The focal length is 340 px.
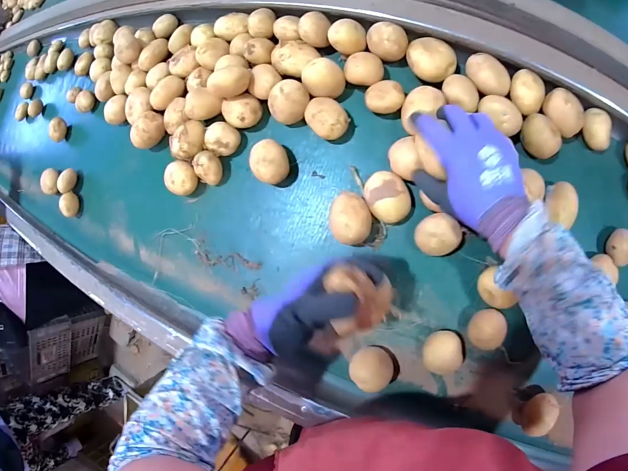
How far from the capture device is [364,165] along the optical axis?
45.3 centimetres

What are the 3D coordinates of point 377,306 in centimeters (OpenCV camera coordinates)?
(6.1, 6.8, 32.0)

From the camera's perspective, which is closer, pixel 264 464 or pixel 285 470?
pixel 285 470

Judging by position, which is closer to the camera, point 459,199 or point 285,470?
point 285,470

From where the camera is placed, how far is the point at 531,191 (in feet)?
1.103

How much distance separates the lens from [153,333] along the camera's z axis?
1.535 feet

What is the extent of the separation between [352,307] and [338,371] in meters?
0.188

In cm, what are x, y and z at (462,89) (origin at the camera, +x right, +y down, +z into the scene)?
(18.0, -18.5, 36.7)

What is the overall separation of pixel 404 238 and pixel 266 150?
0.210m

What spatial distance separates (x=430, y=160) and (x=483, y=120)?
0.236ft

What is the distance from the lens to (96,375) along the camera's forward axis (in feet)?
5.243

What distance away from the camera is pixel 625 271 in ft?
1.000

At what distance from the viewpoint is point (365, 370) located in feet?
1.268

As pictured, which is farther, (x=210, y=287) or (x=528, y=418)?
(x=210, y=287)

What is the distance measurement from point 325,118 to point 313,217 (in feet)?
0.436

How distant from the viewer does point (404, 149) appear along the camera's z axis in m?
0.382

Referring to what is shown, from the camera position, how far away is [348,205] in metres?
0.398

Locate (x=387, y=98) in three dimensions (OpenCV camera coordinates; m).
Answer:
(0.088, -0.171, 0.389)

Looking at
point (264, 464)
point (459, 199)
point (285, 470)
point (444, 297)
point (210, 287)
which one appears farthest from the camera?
point (210, 287)

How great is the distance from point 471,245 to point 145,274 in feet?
1.665

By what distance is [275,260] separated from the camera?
472mm

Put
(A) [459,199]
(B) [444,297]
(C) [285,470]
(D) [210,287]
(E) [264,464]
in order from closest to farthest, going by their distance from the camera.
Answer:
(C) [285,470] → (E) [264,464] → (A) [459,199] → (B) [444,297] → (D) [210,287]

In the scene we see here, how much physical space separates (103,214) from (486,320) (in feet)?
2.195
